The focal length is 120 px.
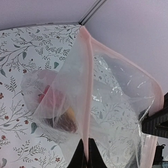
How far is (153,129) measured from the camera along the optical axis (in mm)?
105

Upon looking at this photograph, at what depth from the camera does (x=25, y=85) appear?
0.321 m

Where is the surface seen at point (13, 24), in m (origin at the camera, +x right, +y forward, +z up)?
(-0.274, 0.363, 0.229)

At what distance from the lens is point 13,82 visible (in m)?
0.304

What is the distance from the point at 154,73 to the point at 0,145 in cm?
64.4

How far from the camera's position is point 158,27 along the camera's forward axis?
0.411m

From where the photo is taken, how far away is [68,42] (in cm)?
49.8

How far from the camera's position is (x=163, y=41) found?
1.375 feet

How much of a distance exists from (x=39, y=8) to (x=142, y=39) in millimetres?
465

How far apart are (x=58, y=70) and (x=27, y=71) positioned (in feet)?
0.363

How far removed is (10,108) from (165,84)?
62.5cm

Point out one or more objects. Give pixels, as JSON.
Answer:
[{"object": "pink zipper strip", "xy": [89, 79]}]

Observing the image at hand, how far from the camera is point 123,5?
1.531ft

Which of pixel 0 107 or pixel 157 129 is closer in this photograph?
pixel 157 129

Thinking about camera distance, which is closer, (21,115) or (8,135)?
(8,135)

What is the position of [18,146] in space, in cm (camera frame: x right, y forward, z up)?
(-16.7, 24.7, -15.9)

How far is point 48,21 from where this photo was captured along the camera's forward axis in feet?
1.607

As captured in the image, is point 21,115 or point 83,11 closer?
point 21,115
